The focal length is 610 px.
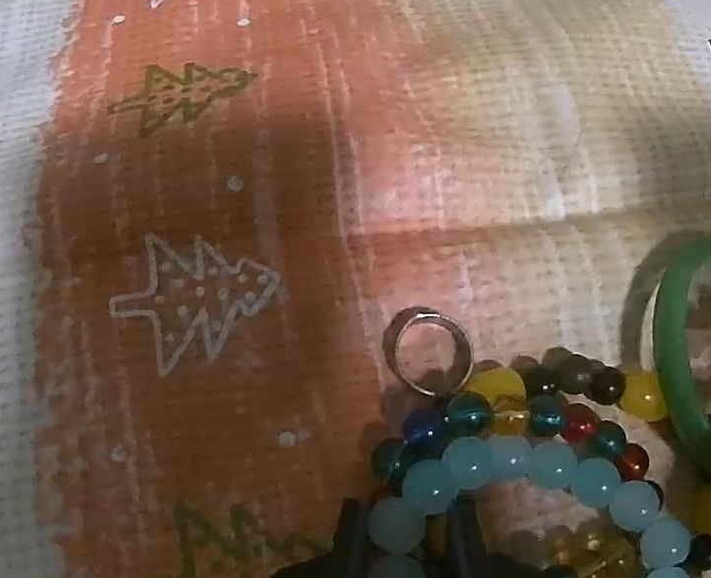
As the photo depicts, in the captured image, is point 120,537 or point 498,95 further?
point 498,95

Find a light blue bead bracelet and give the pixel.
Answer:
(554, 466)

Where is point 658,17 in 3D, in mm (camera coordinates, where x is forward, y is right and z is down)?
(189, 108, -104)

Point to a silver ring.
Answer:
(427, 352)

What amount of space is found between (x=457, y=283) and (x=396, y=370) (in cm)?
2.7

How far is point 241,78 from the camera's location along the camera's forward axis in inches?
6.66

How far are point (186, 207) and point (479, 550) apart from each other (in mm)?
108

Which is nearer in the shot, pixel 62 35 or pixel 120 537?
pixel 120 537

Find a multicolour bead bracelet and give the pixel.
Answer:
[554, 411]

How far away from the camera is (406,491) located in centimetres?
12.1

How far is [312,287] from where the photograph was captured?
0.15 meters

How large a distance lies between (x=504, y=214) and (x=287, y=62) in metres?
0.08

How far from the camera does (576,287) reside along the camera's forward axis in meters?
0.15

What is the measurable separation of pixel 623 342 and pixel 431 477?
0.06 m

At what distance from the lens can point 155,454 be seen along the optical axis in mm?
127

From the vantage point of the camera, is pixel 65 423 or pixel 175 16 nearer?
pixel 65 423

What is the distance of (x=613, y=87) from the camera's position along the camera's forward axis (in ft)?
0.57

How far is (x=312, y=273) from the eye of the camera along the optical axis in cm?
14.8

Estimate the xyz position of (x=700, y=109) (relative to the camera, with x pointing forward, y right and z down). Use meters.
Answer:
(0.172, 0.111, -0.063)

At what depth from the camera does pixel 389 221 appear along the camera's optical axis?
0.504 feet
